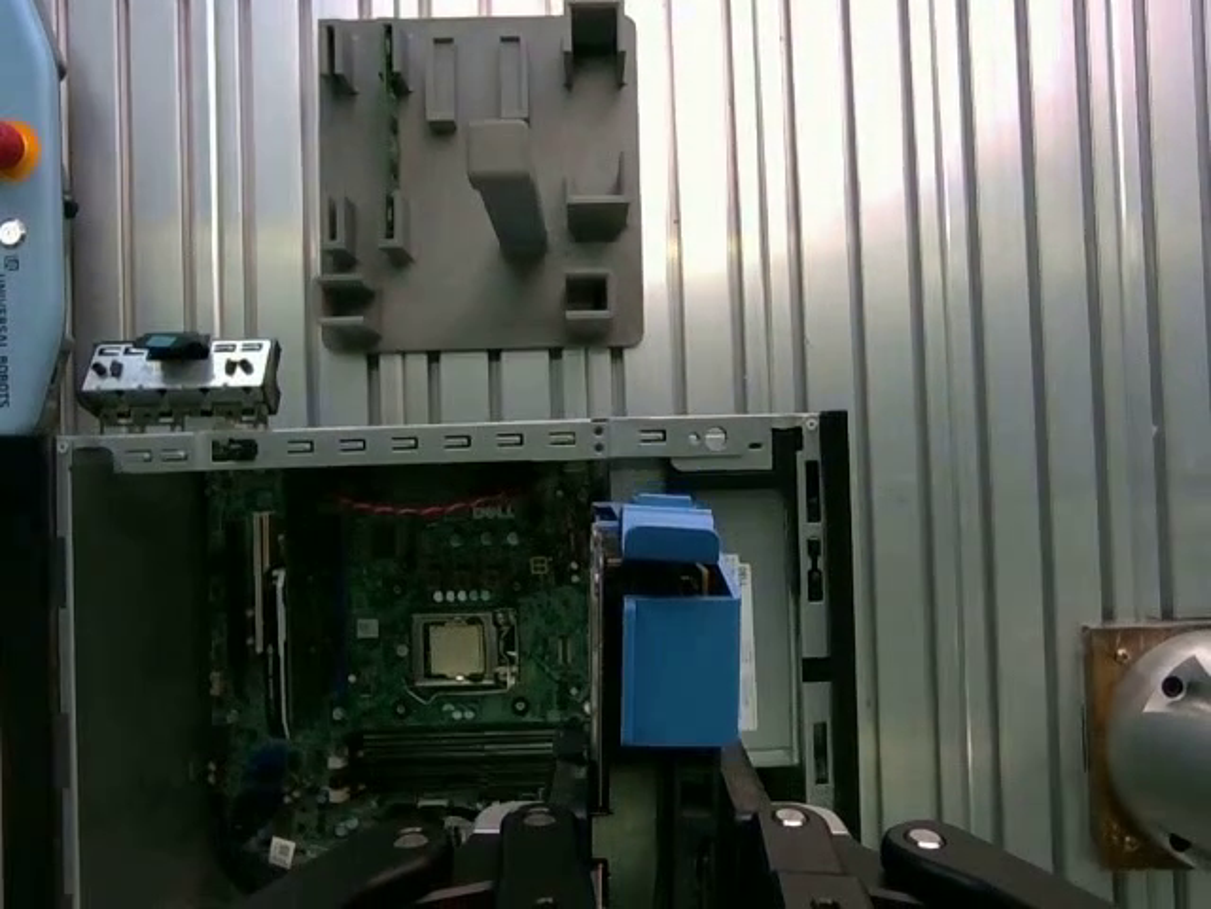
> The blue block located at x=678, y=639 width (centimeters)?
2.0
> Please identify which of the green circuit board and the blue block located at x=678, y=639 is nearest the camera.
blue block
